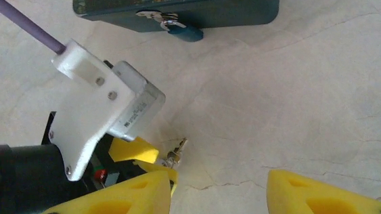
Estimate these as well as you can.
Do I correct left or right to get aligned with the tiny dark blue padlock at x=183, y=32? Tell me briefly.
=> Left, I think.
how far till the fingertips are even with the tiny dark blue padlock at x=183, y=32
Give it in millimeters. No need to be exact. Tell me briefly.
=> 168 mm in the pointing direction.
